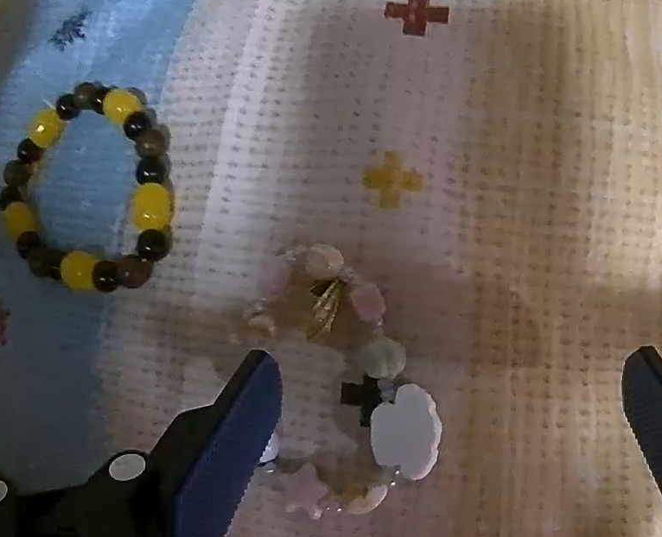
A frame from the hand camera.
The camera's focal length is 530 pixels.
From the viewpoint of this shot, is the white flower @ (405,432) under 200 mm away? True or false?
Answer:
true
How much distance separates the camera from pixel (53,259)?
Answer:
162 mm.
What's the distance to pixel (526,402) from the camera position?
Answer:
Estimated at 126 mm.
Straight-line distance, pixel (526,402) to the white flower @ (405,432)?
Answer:
About 32 mm.
Pixel (58,77) and pixel (119,438): which is further from the camera?
Answer:
The farther one is pixel (58,77).
Camera-wise, pixel (524,382) or pixel (215,231), which is closer?
Answer:
Pixel (524,382) is closer to the camera.
Looking at this photo, what's the depth of pixel (346,491)?
Answer:
Maybe 130 mm.
